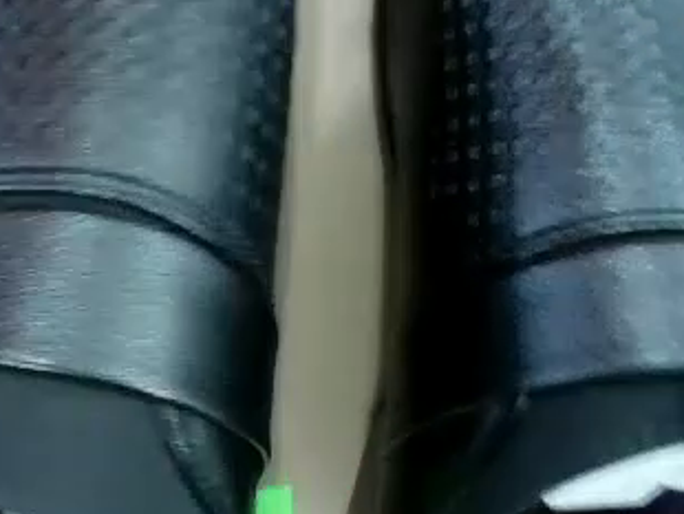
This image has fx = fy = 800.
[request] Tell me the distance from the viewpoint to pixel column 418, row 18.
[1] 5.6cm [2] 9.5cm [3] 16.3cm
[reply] 3
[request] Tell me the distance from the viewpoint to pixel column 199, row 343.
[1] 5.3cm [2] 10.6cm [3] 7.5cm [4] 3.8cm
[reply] 2
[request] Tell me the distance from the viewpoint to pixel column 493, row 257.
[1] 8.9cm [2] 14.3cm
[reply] 2
